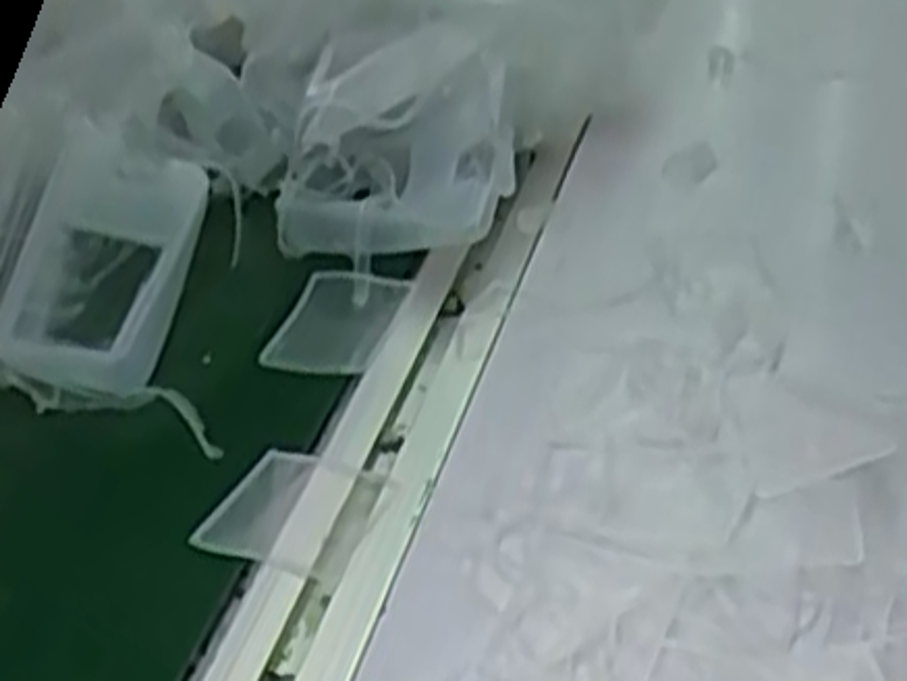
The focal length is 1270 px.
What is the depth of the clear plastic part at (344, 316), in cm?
46.7
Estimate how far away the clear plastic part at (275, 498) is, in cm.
38.9
